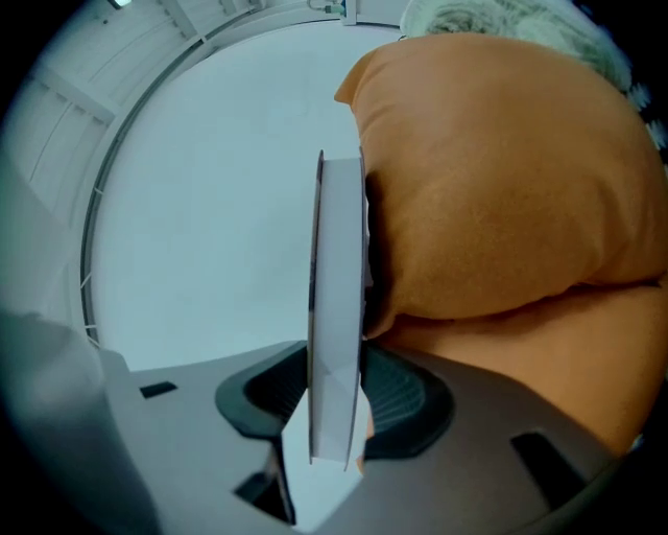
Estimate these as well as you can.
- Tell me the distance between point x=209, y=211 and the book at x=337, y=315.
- 30.7 cm
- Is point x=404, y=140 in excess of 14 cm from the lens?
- nope
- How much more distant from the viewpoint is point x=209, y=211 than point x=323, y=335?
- 15.2 cm
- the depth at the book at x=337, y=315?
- 9.3 cm
